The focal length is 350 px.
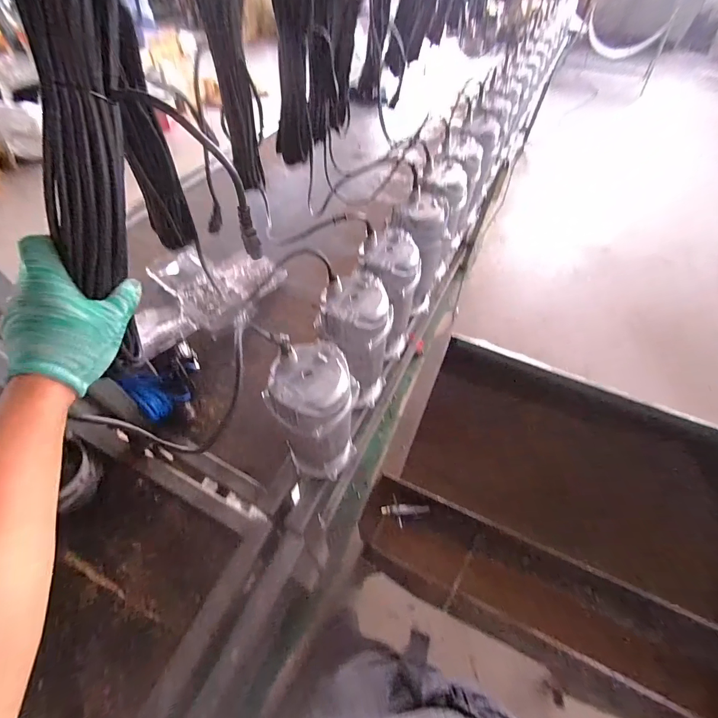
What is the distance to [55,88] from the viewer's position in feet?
0.821

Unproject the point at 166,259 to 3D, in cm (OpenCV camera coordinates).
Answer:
(-62.4, -32.3, 110.3)

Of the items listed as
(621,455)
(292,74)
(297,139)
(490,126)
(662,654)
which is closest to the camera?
(662,654)

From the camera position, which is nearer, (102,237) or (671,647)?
(102,237)

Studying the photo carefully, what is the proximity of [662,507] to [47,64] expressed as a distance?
1.226 m

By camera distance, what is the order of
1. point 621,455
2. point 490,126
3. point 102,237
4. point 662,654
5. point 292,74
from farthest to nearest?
point 490,126
point 621,455
point 292,74
point 662,654
point 102,237

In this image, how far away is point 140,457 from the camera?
0.701 m

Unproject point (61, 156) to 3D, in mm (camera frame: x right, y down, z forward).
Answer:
(-241, -163, 270)

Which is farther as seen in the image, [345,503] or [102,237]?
[345,503]

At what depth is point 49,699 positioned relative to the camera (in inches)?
20.26

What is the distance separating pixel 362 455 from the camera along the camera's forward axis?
1.510 meters

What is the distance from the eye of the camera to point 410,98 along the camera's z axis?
55.17 inches

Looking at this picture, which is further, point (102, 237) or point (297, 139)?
point (297, 139)

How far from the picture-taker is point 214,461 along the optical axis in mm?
714

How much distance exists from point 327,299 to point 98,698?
0.696 m

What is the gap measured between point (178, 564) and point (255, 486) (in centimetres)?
17.9

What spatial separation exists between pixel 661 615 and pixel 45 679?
0.967 meters

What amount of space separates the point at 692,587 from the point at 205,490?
1.058 m

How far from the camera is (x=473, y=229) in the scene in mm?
2141

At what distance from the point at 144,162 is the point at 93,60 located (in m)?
0.268

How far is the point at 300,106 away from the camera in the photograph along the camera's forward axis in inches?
29.51

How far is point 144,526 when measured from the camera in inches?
25.95

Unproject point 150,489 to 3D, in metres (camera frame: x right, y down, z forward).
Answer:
(-0.414, 0.255, 0.687)
